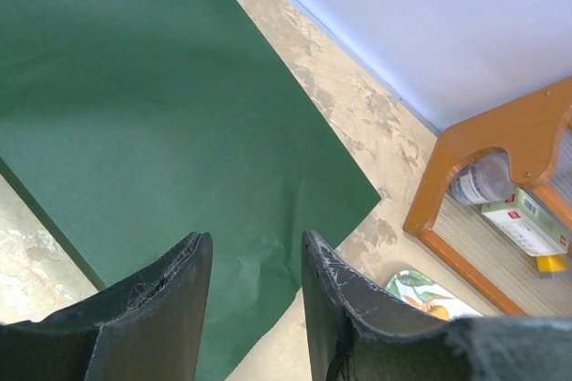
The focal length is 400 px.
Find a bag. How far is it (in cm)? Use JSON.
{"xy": [109, 106], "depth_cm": 30.0}
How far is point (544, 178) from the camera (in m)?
0.38
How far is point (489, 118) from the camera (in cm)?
51.3
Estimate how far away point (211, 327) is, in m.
0.28
